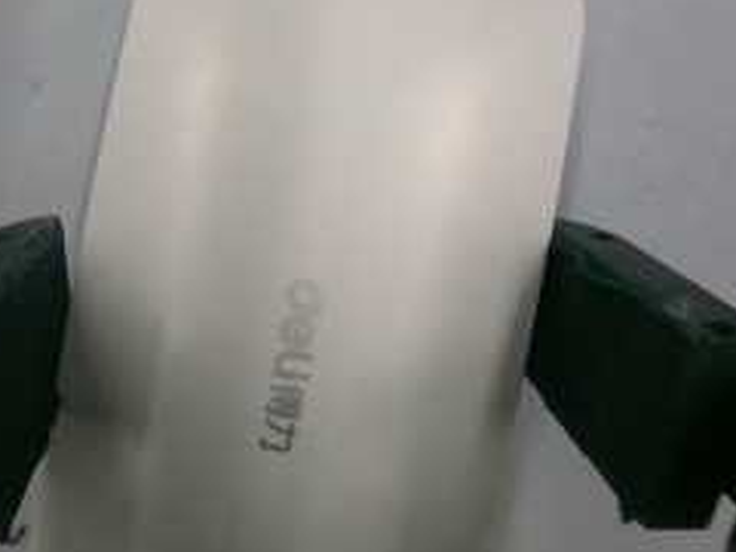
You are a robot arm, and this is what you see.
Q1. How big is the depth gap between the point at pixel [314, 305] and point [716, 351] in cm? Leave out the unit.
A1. 2.1

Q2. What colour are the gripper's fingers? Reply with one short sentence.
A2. The gripper's fingers are a very dark green, almost black.

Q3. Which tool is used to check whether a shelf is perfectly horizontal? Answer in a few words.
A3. A spirit level

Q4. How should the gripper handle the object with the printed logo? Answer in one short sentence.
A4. Grip it evenly from both sides, since its smooth surface could slip or get scratched.

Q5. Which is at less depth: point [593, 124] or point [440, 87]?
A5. point [440, 87]

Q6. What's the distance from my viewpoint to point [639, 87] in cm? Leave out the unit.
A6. 12.4

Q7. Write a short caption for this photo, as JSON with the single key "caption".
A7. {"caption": "A smooth, shiny object with a deli logo between two gripper fingers"}

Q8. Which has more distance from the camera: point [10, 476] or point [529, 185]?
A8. point [529, 185]

